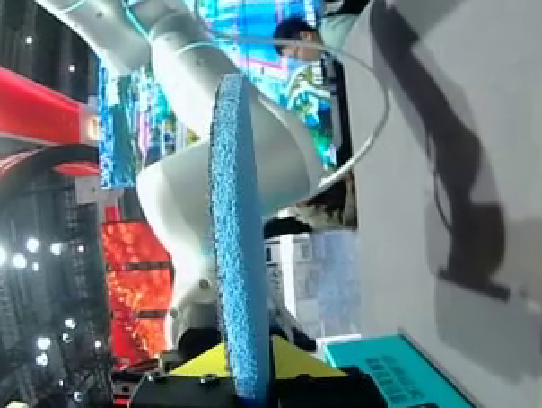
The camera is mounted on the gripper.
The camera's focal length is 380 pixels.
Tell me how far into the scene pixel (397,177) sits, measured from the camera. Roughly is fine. 0.62 metres.
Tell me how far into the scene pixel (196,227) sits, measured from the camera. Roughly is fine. 0.34 metres.
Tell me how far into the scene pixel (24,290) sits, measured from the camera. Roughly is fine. 5.18 metres.
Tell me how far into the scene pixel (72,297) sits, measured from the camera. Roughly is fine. 6.36 metres.
